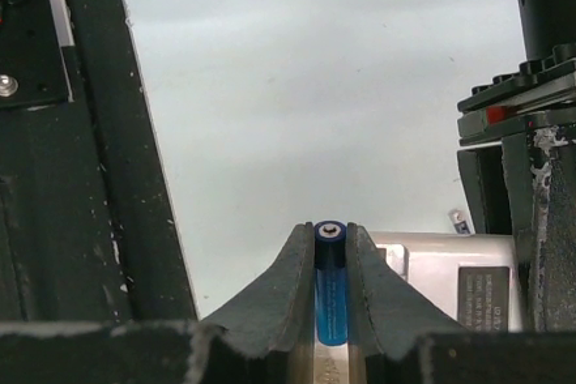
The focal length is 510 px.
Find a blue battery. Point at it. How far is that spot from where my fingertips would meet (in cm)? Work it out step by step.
Where the fingertips would meet: pixel (330, 234), depth ≈ 14.9 cm
Blue battery: pixel (331, 233), depth ≈ 13.9 cm
Forward = object depth - fingertip depth = 13.9 - 14.9 = -1.0 cm
Right of the fingertips ≈ 0.0 cm
Down from the fingertips ≈ -0.2 cm
Total distance = √(forward² + right² + down²) = √((-1.0)² + 0.0² + (-0.2)²) = 1.0 cm
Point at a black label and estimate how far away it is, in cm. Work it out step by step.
Pixel: (483, 285)
Opposite edges: (459, 299), (508, 299)
Size in pixels = 508 - 459 = 49 px
Actual size ≈ 1.7 cm
Distance from the camera = focal length · actual size / size in pixels = 510 · 1.7 / 49 = 17.7 cm
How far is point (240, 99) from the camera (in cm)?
39.8
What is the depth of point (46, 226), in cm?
32.7
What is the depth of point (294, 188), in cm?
39.3
